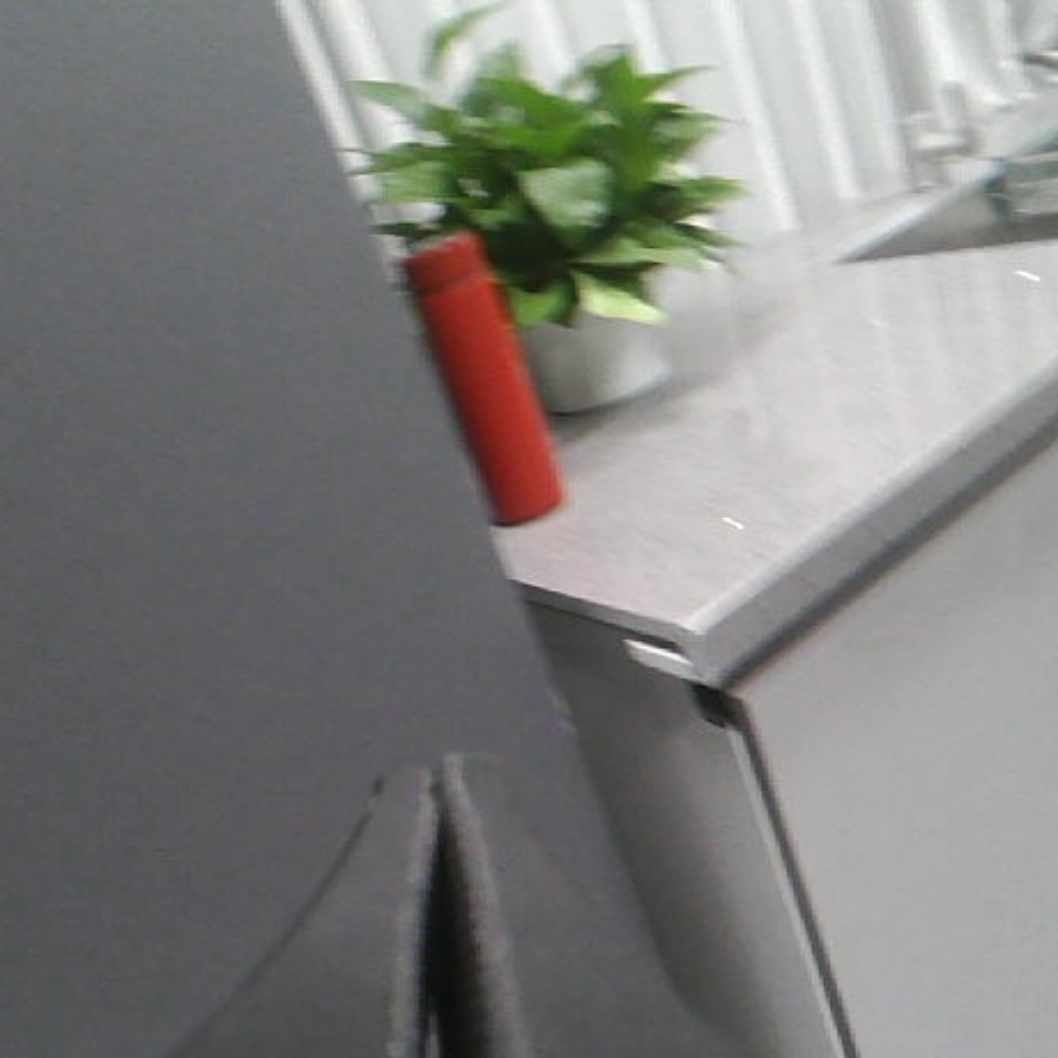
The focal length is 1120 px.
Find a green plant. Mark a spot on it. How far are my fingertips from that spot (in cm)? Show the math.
Where the fingertips would meet: pixel (448, 834), depth ≈ 11.7 cm
Green plant: pixel (578, 189), depth ≈ 104.0 cm
Forward = object depth − fingertip depth = 104.0 − 11.7 = 92.3 cm
Right of the fingertips ≈ 12.5 cm
Down from the fingertips ≈ -34.4 cm
Distance = √(forward² + right² + down²) = √(92.3² + 12.5² + (-34.4)²) = 99.3 cm
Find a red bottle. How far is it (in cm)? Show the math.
Location: (470, 332)
Edges: (437, 243), (536, 515)
Size in the image = √((536 − 437)² + (515 − 243)²) = 289 px
Real size ≈ 25.0 cm
Distance from the camera = focal length × real size ÷ size in the image = 1120 × 25.0 ÷ 289 = 96.9 cm
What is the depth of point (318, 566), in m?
0.568
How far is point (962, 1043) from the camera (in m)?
0.915
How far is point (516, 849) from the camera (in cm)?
9.4
